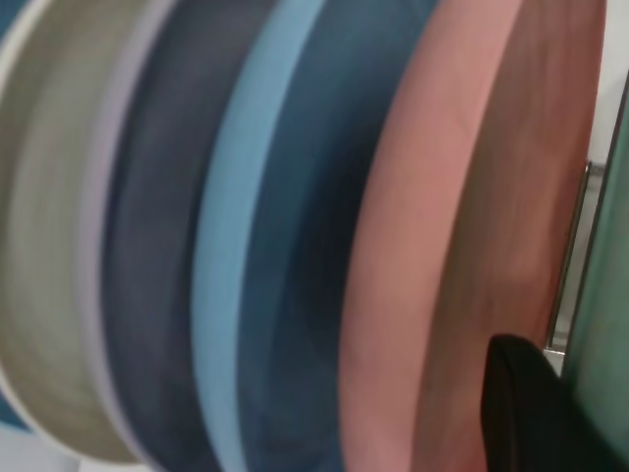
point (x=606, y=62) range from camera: 0.28 meters.
